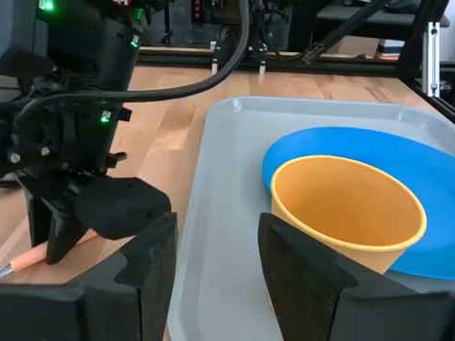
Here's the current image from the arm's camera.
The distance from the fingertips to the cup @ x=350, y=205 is 5.4 in.
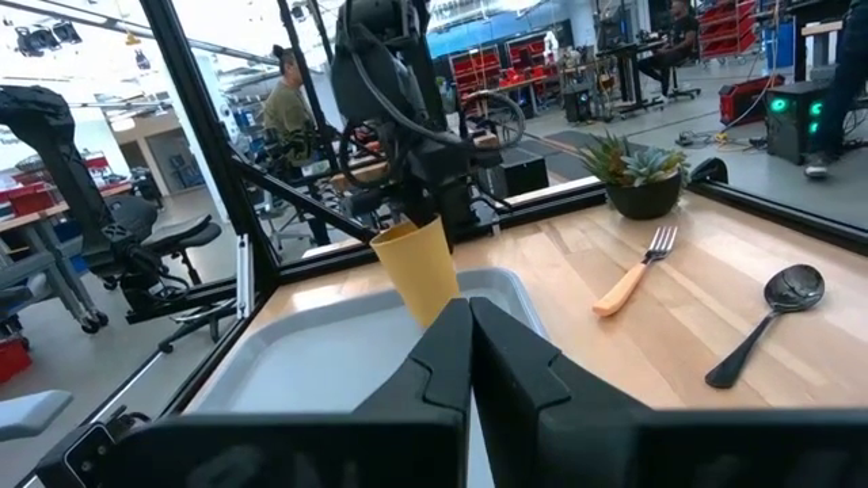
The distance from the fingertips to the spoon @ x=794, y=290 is 16.4 in.
